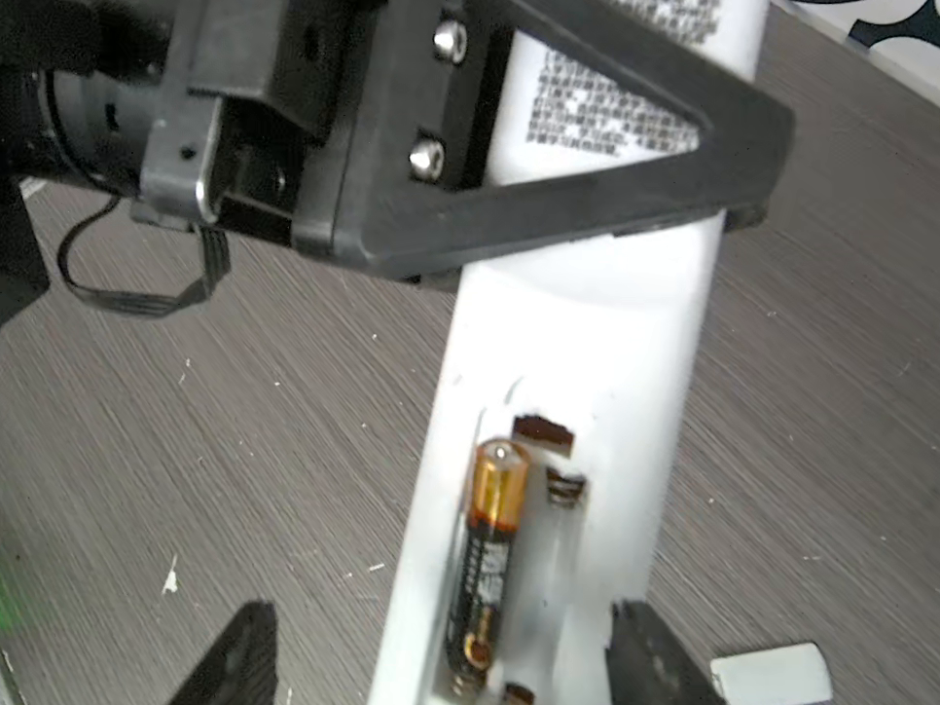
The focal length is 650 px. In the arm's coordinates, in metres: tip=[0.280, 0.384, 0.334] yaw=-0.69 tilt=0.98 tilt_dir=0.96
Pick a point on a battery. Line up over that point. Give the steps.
Battery: pixel (499, 474)
Going straight down, the gripper lands at: (464, 636)
Offset right in the picture ≈ 0.008 m
Offset up in the picture ≈ 0.025 m
Picture right, in the arm's axes = (cos(yaw), sin(yaw)) = (cos(-0.69), sin(-0.69)) = (0.771, -0.637)
Picture up, in the arm's axes = (-sin(yaw), cos(yaw)) = (0.637, 0.771)
Move = offset right * picture right + offset up * picture up = 0.008 * (0.771, -0.637) + 0.025 * (0.637, 0.771) = (0.022, 0.014) m
Target = tip + move = (0.280, 0.384) + (0.022, 0.014) = (0.302, 0.398) m
Length of the move = sqrt(0.022^2 + 0.014^2) = 0.026 m
Lined up before moving (within 0.02 m)? 0.026 >= 0.02, so no
